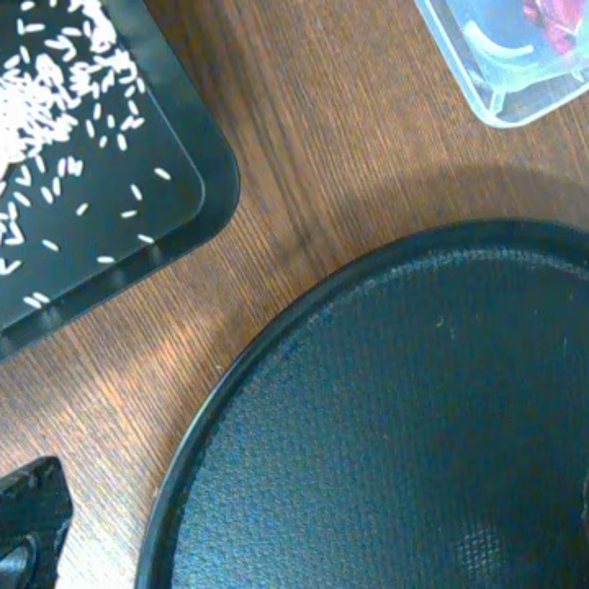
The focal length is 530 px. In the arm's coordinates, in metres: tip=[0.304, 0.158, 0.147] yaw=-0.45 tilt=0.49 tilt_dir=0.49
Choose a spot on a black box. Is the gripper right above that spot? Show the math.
Black box: at (134, 215)
Going straight down, the gripper lands at: (225, 345)
Gap right in the picture: about -0.039 m
Gap up in the picture: about 0.058 m
Picture right, in the arm's axes = (cos(yaw), sin(yaw)) = (cos(-0.45), sin(-0.45)) = (0.900, -0.435)
Picture up, in the arm's axes = (-sin(yaw), cos(yaw)) = (0.435, 0.900)
Move = gap right * picture right + gap up * picture up = -0.039 * (0.900, -0.435) + 0.058 * (0.435, 0.900) = (-0.010, 0.069) m
Target = tip + move = (0.304, 0.158) + (-0.010, 0.069) = (0.294, 0.227) m
Length of the move = sqrt((-0.010)^2 + 0.069^2) = 0.070 m
Lined up (within 0.02 m)? 0.070 >= 0.02, so no
